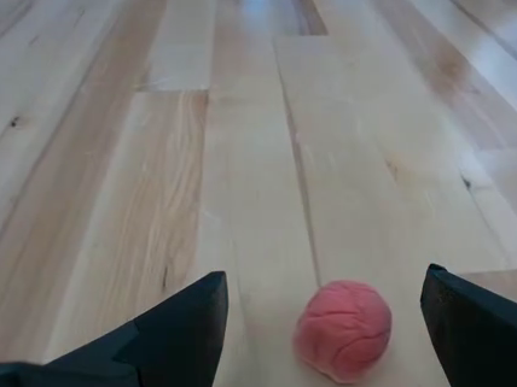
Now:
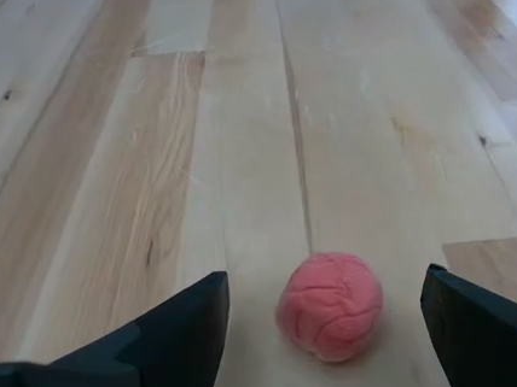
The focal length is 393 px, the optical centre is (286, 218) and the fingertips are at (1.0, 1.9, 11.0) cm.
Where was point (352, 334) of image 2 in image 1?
[367, 355]
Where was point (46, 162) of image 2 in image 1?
[57, 188]
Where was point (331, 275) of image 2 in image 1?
[348, 301]
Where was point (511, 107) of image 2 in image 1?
[489, 155]
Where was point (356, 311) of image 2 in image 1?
[372, 334]
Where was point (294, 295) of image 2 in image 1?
[313, 320]
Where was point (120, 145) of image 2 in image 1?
[130, 175]
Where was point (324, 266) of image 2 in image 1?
[341, 293]
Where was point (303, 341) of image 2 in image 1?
[320, 364]
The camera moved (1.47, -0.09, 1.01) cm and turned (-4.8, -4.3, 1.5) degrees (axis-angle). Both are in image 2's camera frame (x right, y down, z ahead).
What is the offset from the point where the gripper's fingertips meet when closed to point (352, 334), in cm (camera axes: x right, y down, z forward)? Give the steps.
In image 1: (367, 355)
Lens distortion: small
Corrected for the turn = (367, 355) rotated by (4.8, 4.3, -1.5) degrees = (399, 319)
Shift in x = 399 - 352 = 47 px
Pixels from centre = 399 - 286 = 113 px
Depth = (focal length * move right - pixels from centre * move ahead) / shift = (393 * 1.47 - 113 * 1.01) / 47 = (577.71 - 114.13) / 47 = 463.58 / 47 = 9.9 cm
Right of the camera = (x - centre x) * depth / focal length = (352 - 286) * 9.9 / 393 = 1.7 cm
Down from the camera = (y - centre y) * depth / focal length = (334 - 218) * 9.9 / 393 = 2.9 cm
Offset = (right, down, depth) - fingertips = (1.7, 2.9, 9.9) - (1.0, 1.9, 11.0) = (0.7, 1.0, -1.1) cm
Would closing now pinch that exact spot? yes
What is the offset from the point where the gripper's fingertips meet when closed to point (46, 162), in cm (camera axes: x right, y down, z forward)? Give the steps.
In image 1: (57, 188)
Lens distortion: small
Corrected for the turn = (57, 188) rotated by (4.8, 4.3, -1.5) degrees = (92, 162)
Shift in x = 92 - 46 = 46 px
Pixels from centre = 92 - 286 = -194 px
Depth = (focal length * move right - pixels from centre * move ahead) / shift = (393 * 1.47 - (-194) * 1.01) / 46 = (577.71 - (-195.94)) / 46 = 773.65 / 46 = 16.8 cm
Right of the camera = (x - centre x) * depth / focal length = (46 - 286) * 16.8 / 393 = -10.3 cm
Down from the camera = (y - centre y) * depth / focal length = (162 - 218) * 16.8 / 393 = -2.4 cm
Offset = (right, down, depth) - fingertips = (-10.3, -2.4, 16.8) - (1.0, 1.9, 11.0) = (-11.3, -4.3, 5.8) cm
Would closing now pinch that exact spot? no
